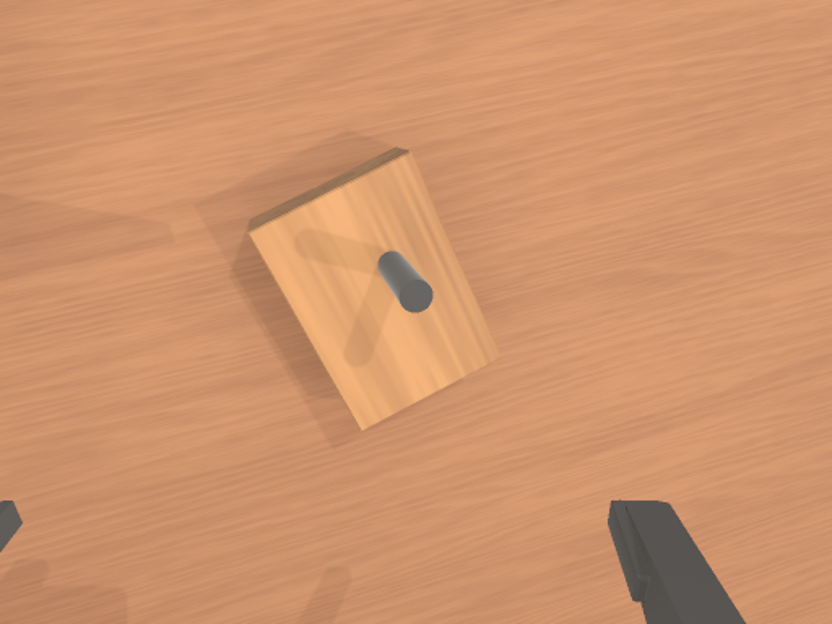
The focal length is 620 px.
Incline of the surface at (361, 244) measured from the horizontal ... 0°
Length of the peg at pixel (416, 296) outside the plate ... 3.3 centimeters
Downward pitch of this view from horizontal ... 69°
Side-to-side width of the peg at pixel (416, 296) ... 0.8 centimeters
